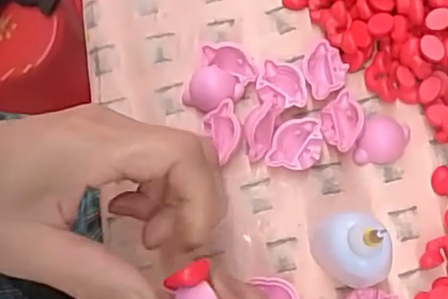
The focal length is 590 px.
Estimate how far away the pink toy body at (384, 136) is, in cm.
35.7
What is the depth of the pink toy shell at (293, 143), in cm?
35.3
